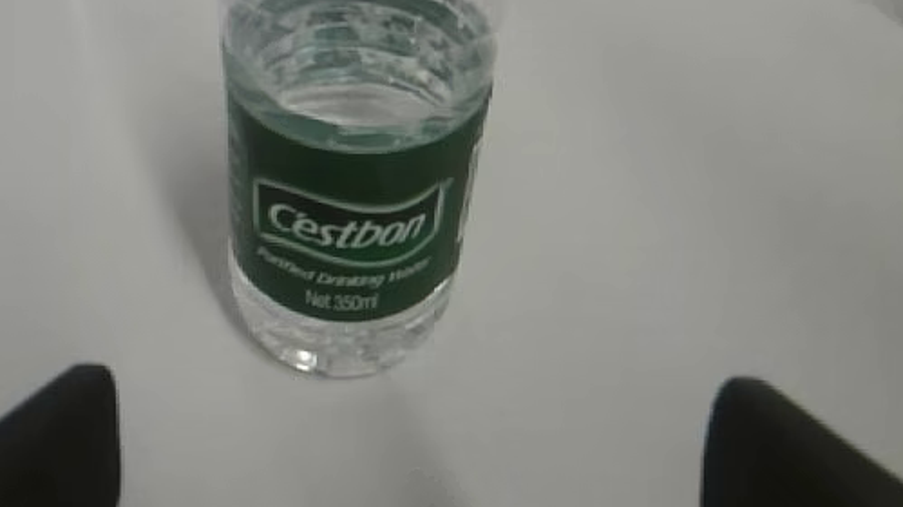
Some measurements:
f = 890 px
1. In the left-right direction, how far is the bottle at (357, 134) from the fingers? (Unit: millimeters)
12 millimeters left, roughly.
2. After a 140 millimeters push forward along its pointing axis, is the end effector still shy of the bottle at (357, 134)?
nope
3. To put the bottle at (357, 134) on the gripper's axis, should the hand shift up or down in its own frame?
It's up.
